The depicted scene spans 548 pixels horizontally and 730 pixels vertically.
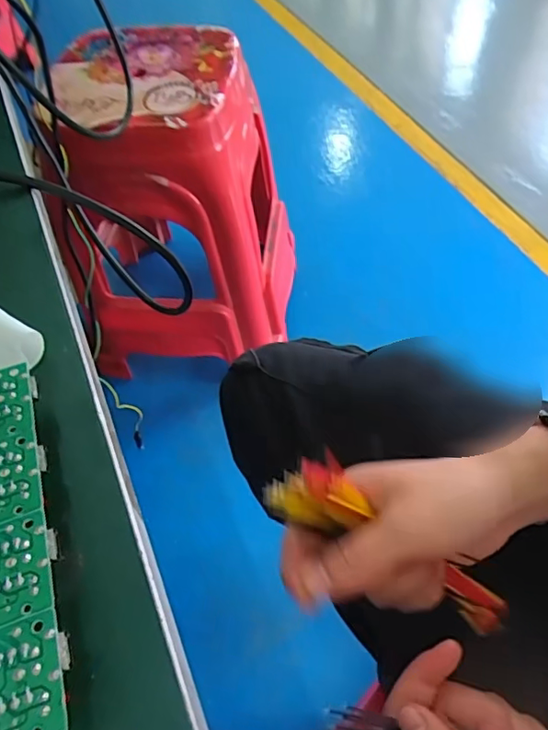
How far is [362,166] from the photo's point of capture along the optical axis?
57.59 inches

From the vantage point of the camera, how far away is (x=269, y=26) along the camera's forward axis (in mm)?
2192

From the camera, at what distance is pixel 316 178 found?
4.844 ft

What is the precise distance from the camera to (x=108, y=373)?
113.2cm

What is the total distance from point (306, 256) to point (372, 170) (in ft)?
0.952

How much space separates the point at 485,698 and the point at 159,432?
2.708 feet

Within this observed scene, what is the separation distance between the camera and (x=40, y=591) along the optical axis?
13.3 cm

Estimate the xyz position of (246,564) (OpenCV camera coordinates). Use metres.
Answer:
(-0.045, 0.329, 0.930)

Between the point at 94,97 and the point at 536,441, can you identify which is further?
the point at 94,97

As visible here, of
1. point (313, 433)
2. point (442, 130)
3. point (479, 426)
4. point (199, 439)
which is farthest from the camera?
point (442, 130)

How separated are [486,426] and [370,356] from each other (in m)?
0.098

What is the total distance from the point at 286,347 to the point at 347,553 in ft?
1.040

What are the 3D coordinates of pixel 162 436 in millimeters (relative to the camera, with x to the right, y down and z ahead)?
(-200, 127, 1006)

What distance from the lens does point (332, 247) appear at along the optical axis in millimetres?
1587

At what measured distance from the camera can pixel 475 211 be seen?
1324mm

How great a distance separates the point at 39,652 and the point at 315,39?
2.164 m

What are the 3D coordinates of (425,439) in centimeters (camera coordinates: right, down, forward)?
(11.3, 5.5, 41.9)

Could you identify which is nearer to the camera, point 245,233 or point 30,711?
point 30,711

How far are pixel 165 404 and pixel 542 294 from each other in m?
0.808

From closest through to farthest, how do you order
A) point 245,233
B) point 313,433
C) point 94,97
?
point 313,433 < point 94,97 < point 245,233

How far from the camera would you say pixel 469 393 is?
40.5 centimetres

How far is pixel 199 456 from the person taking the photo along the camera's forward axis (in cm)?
101.6

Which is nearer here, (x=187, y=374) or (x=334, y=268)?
(x=187, y=374)
